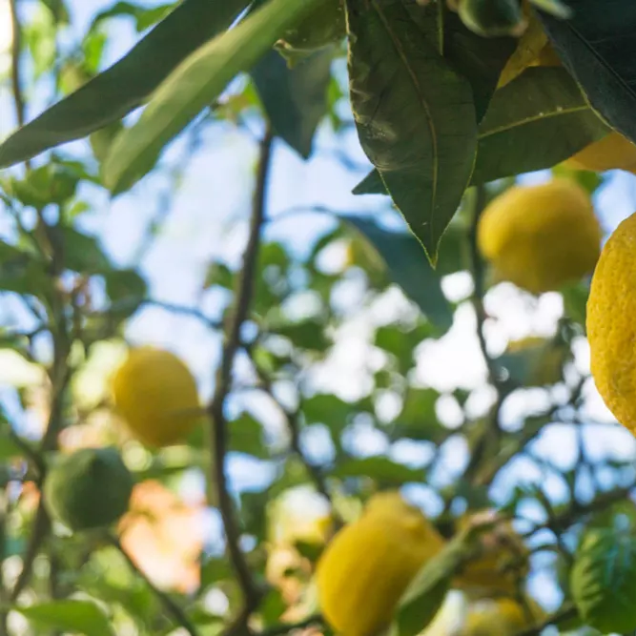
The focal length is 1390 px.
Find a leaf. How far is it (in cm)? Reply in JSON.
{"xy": [527, 128], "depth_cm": 51.2}
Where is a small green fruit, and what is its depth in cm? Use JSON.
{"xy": [88, 488], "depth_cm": 70.4}
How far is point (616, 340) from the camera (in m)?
0.47
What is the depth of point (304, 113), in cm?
60.6
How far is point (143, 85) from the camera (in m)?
0.41
